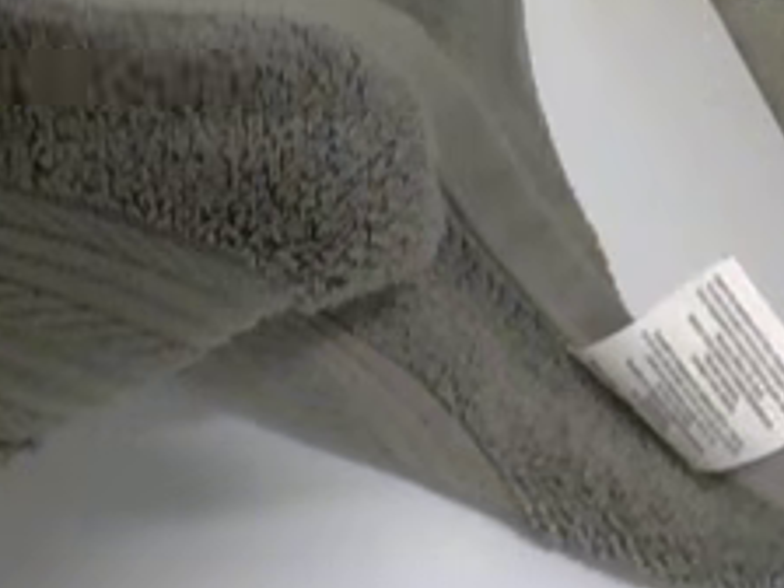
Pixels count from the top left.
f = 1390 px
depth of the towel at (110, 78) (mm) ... 212
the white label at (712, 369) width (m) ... 0.036
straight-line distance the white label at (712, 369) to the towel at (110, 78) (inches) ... 6.6
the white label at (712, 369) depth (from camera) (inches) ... 12.1
